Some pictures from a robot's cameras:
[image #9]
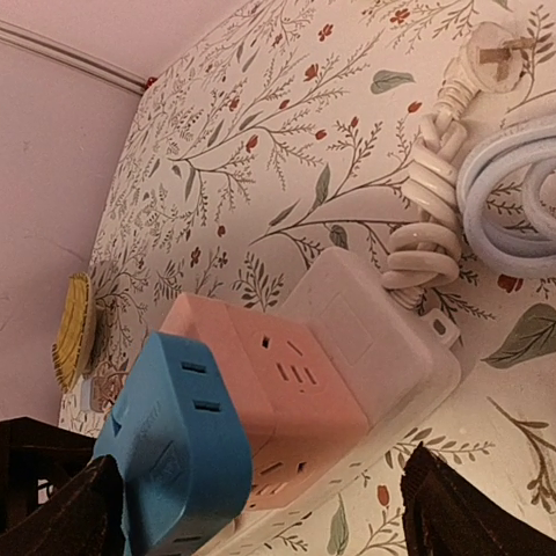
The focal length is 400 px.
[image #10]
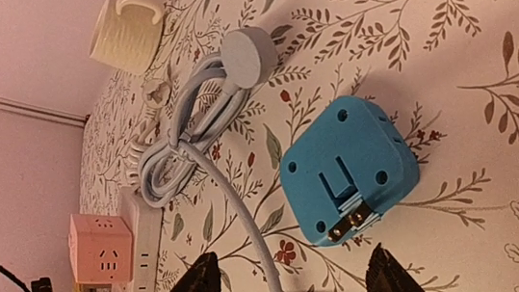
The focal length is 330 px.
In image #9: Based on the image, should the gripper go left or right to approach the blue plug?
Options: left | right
left

